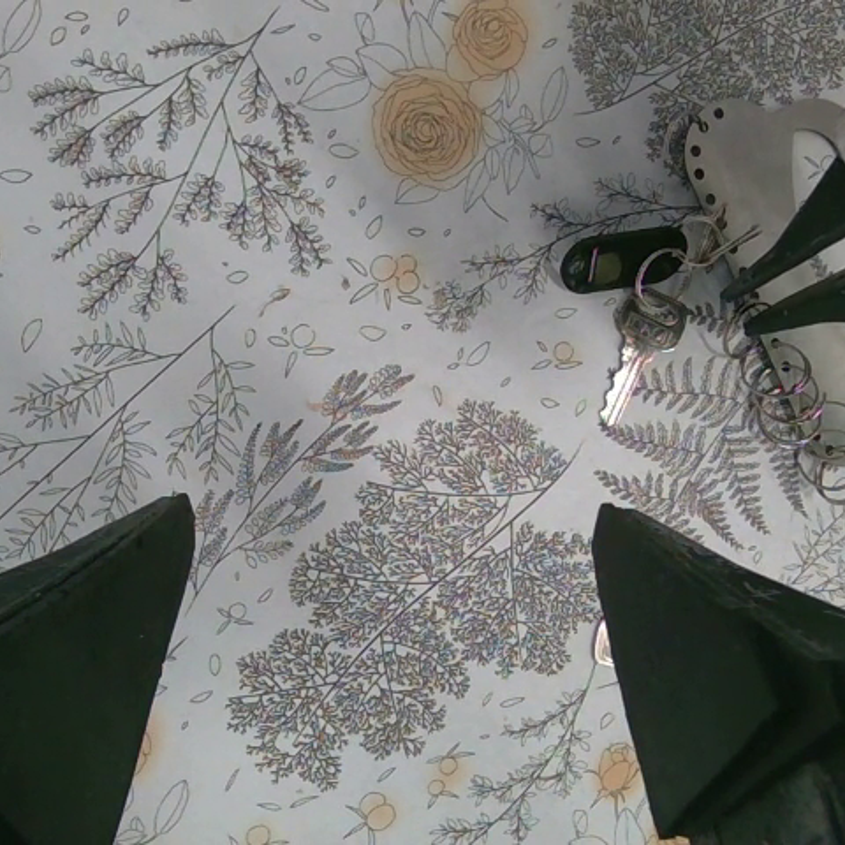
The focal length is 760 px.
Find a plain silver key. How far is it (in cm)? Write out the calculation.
Position in the image: (650, 315)
Edges: (604, 399), (665, 297)
Apparent size = √((665 − 604)² + (399 − 297)²) = 119 px
Physical size ≈ 4.5 cm
Depth = focal length × physical size ÷ apparent size = 760 × 4.5 ÷ 119 = 28.7 cm
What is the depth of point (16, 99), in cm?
24.1
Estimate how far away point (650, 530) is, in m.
0.125
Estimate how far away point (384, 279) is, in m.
0.265
